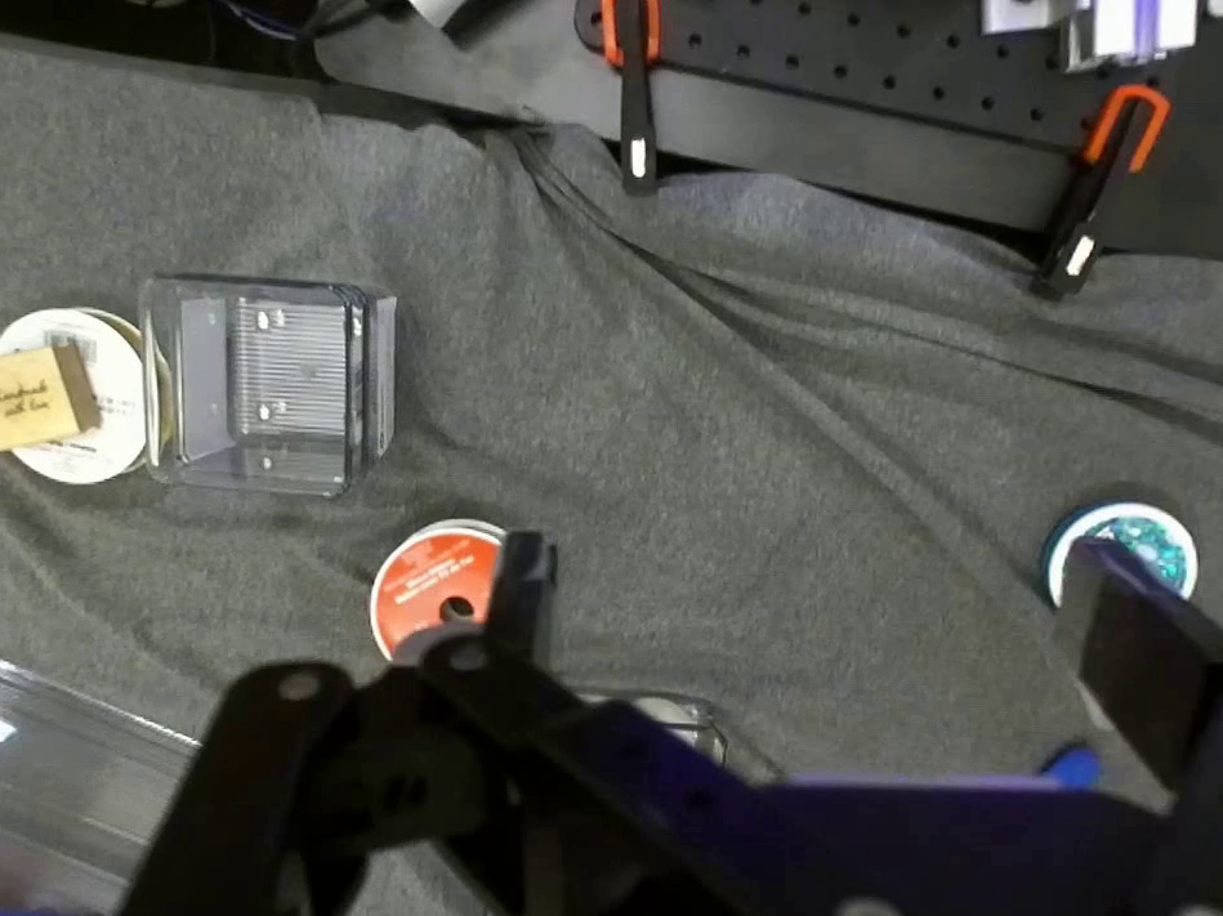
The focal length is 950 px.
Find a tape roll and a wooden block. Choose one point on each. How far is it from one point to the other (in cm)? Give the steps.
Tape roll: at (431, 588), depth ≈ 54.7 cm
Wooden block: at (30, 384), depth ≈ 51.4 cm
Offset in the image plane ≈ 23.9 cm
Depth offset = 54.7 - 51.4 = 3.3 cm
Total distance = √(offset in the image plane² + depth offset²) = √(23.9² + 3.3²) = 24.1 cm
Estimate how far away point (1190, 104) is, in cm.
48.2
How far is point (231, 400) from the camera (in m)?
0.52
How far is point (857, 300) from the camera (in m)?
0.50
